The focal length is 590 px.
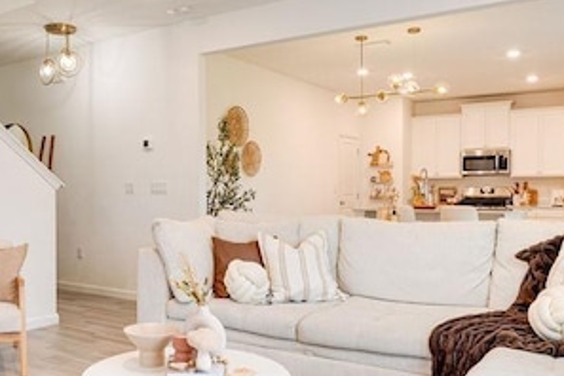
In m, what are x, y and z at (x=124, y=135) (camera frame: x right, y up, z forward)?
(-1.70, 0.56, 6.11)

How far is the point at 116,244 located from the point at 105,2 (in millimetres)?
2529

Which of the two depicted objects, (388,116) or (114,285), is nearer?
(114,285)

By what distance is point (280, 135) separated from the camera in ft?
26.8

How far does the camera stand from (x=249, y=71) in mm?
7442

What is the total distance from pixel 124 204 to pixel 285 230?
281cm

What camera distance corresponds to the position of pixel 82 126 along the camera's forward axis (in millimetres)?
6436

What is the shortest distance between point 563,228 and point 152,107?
387 cm

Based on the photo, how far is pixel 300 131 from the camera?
8.74 metres

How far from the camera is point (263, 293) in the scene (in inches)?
136

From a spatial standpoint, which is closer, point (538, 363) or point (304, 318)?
point (538, 363)

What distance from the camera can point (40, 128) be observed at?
6808 millimetres

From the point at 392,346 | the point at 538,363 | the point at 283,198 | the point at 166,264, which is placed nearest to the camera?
the point at 538,363

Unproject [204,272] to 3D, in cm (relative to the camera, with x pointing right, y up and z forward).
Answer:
(-50, -53, 362)

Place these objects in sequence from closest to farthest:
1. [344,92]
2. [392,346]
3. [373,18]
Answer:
[392,346] → [373,18] → [344,92]

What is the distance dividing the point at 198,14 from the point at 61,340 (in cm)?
319

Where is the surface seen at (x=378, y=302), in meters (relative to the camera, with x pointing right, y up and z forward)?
(0.53, -0.66, 3.48)

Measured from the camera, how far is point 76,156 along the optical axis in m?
6.50

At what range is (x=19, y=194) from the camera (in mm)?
4500

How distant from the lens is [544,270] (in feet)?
10.4

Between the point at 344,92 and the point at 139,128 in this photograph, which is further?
the point at 344,92

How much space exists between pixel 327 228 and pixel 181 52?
2786 millimetres

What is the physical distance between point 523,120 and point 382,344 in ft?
25.3
